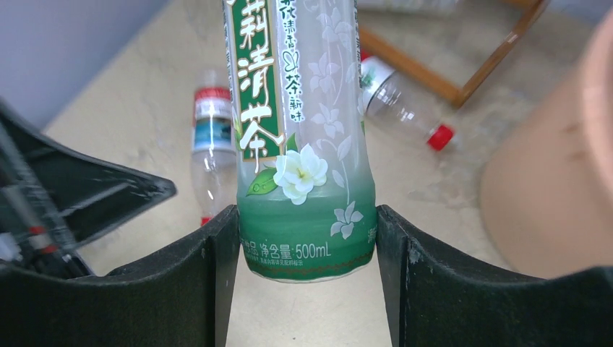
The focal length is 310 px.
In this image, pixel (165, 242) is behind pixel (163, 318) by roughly 0.370 m.
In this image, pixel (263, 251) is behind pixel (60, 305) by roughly 0.074 m.
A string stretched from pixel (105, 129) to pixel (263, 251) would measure 0.514 m.
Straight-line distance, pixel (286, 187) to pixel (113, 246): 0.450 m.
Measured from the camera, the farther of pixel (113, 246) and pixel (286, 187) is pixel (113, 246).
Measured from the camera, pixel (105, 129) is 0.506 m away.
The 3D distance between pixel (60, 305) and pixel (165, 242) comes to 0.435 m.
